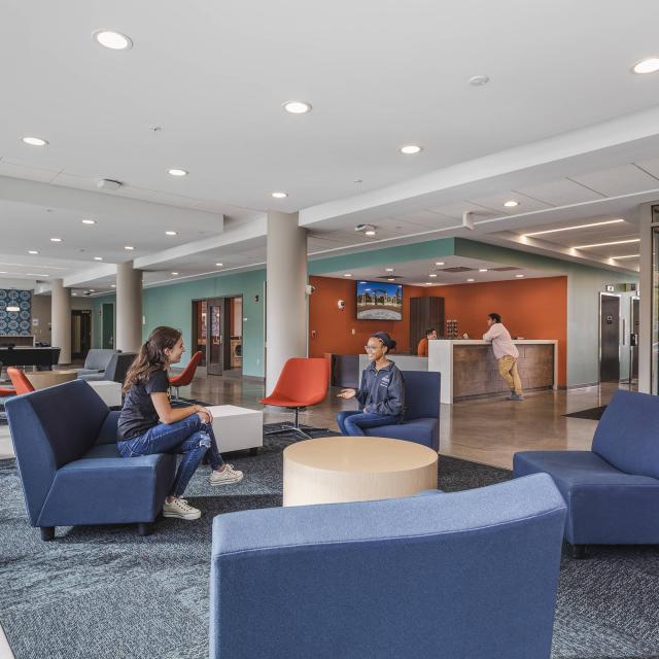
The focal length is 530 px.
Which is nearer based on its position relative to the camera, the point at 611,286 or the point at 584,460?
the point at 584,460

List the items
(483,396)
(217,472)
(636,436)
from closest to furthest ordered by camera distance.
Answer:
(636,436) < (217,472) < (483,396)

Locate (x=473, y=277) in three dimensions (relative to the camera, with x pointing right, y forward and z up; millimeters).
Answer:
(3575, 13195, 1294)

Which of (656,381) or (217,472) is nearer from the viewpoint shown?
(217,472)

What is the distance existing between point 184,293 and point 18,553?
14.2 m

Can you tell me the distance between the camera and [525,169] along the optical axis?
17.6ft

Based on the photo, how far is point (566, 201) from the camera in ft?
23.5

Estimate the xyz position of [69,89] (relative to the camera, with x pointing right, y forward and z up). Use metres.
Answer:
(-2.01, 4.11, 1.86)

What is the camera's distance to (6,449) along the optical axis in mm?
5414

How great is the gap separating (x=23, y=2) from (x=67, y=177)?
3.87 meters

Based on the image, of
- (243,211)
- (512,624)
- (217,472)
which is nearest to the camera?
(512,624)

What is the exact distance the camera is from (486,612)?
1.01 m

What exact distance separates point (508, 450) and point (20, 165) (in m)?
6.34

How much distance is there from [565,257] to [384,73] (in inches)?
363

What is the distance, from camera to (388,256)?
10812mm

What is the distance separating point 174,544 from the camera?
9.93 feet

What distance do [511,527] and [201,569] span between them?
214cm

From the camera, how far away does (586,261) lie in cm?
1202

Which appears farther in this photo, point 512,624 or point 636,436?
point 636,436

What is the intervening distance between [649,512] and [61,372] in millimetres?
7439

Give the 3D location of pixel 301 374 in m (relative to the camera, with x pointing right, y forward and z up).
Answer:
(-0.34, 6.39, -0.54)

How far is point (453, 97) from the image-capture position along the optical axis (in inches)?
165

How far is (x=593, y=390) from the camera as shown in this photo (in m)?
11.8
